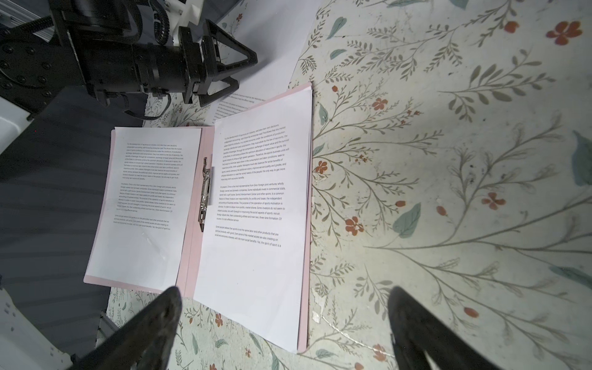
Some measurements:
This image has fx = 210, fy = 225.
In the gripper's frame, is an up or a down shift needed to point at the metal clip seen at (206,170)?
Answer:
down
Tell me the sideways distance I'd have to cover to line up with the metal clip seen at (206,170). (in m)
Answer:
0.141 m to the left
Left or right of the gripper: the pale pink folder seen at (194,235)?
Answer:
left
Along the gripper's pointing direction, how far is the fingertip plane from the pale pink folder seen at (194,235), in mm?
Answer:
242 mm
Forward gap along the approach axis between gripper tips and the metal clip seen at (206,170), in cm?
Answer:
28.8 cm
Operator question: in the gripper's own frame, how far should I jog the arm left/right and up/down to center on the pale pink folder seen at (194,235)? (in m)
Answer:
0.166 m to the left and 0.172 m down
